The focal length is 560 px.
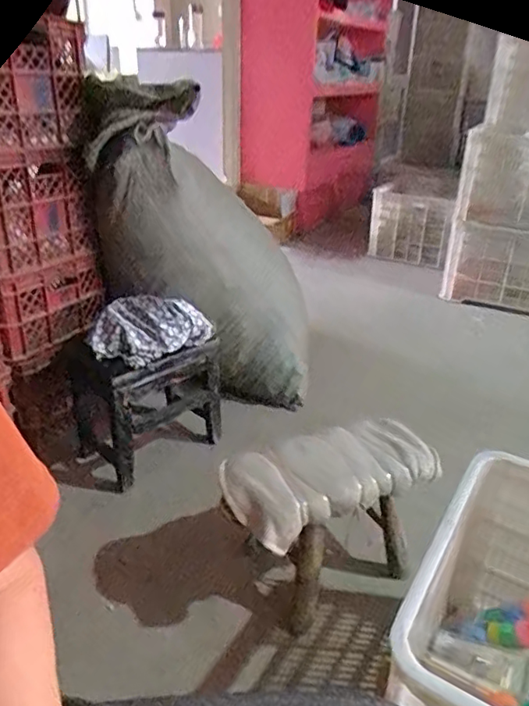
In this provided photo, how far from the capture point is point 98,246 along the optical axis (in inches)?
51.07

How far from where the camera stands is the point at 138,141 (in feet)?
3.806

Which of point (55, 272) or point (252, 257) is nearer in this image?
point (55, 272)

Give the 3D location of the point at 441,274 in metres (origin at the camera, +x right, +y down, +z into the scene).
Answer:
(0.757, -0.336, 2.383)

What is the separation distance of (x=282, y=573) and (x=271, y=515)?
0.739ft

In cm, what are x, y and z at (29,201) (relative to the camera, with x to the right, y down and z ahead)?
(-48.1, -31.0, 113.6)

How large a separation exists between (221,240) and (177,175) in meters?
0.241

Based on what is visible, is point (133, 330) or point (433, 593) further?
point (133, 330)

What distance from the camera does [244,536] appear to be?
3.572 feet

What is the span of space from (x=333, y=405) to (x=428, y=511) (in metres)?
1.059

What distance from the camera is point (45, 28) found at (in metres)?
1.074

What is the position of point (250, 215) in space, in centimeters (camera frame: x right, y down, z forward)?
(-4.0, -38.3, 154.6)

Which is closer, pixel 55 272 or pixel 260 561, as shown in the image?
pixel 260 561

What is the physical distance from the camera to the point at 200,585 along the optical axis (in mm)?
1005

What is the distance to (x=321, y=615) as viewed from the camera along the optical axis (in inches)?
37.33

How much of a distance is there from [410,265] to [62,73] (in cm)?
189.8

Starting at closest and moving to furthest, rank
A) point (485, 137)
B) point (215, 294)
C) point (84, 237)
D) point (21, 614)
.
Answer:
point (21, 614) < point (84, 237) < point (215, 294) < point (485, 137)

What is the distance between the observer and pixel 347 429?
1046 mm

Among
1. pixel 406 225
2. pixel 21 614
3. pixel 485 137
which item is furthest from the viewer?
pixel 406 225

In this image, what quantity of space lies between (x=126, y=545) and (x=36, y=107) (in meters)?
0.871

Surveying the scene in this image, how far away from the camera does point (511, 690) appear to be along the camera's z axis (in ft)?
2.338

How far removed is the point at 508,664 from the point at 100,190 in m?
1.147

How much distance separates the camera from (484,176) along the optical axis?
2.058 metres
